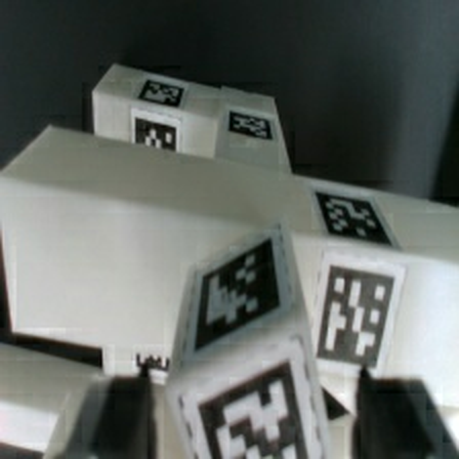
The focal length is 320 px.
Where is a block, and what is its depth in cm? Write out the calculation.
Pixel: (242, 382)
Endpoints: (174, 365), (310, 339)
Size in pixels = √((310 - 174)² + (365 - 339)²) = 138 px
Real size ≈ 2.9 cm
Distance = focal length × real size / size in pixels = 320 × 2.9 / 138 = 6.7 cm
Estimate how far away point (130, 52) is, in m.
0.18
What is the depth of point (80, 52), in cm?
18.0
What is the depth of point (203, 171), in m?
0.11
